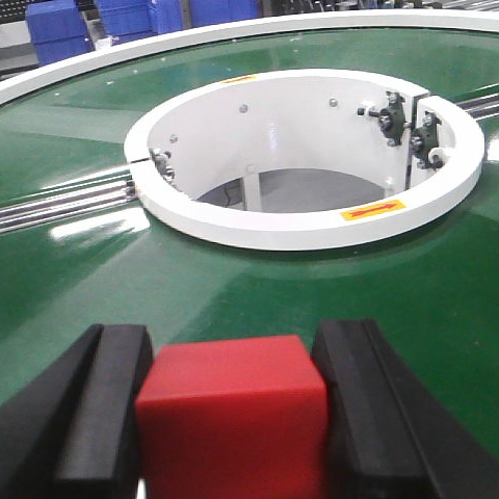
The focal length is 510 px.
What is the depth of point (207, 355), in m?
0.112
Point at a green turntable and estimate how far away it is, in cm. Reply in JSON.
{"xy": [432, 312], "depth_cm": 55.1}
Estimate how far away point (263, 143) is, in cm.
121.7
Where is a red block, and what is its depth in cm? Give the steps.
Position in the image: (230, 421)
Edges: (137, 417), (327, 417)
Size in the image = 327 − 137 = 190 px
Real size ≈ 3.6 cm
Distance from the camera = focal length × real size ÷ size in the image = 510 × 3.6 ÷ 190 = 9.7 cm
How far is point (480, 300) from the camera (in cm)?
55.6
